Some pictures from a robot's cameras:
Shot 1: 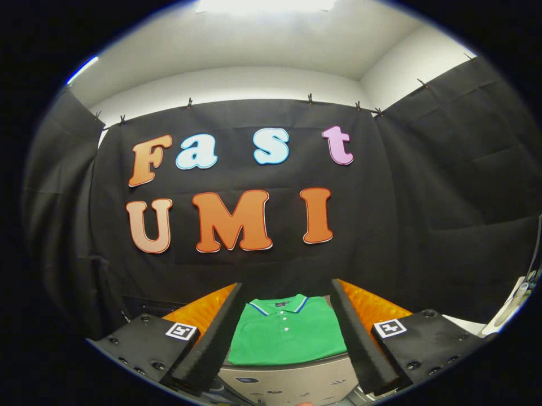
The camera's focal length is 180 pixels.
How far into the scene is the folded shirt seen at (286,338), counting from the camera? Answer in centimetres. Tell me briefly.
29.8 centimeters.
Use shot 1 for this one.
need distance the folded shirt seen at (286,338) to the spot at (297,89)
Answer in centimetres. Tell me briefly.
Roughly 207.5 centimeters in a straight line.
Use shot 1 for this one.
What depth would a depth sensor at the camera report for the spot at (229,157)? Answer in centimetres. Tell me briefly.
Its depth is about 100.2 centimeters.
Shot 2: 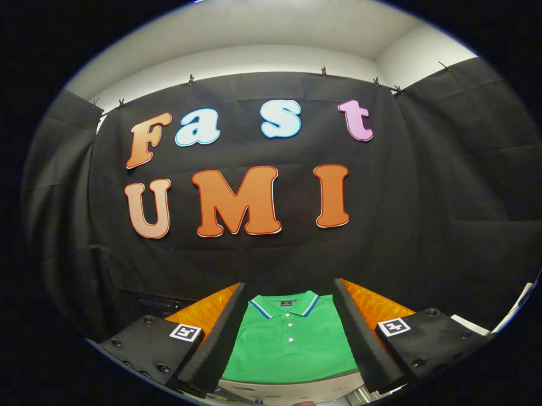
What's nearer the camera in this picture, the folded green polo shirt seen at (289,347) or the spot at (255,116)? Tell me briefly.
Should be the folded green polo shirt seen at (289,347).
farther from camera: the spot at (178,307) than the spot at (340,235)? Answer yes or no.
no
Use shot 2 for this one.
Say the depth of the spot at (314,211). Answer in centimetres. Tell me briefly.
That's 83.0 centimeters.
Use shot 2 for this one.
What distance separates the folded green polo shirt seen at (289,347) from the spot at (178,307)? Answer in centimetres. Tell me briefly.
It comes to 42.5 centimeters.
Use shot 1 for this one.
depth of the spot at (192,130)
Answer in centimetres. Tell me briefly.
About 104.2 centimeters.
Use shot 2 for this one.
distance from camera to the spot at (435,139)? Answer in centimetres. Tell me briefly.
64.0 centimeters.
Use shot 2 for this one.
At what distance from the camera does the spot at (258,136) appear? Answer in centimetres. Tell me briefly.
Maybe 85.0 centimeters.
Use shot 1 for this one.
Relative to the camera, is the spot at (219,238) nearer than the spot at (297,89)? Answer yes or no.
yes
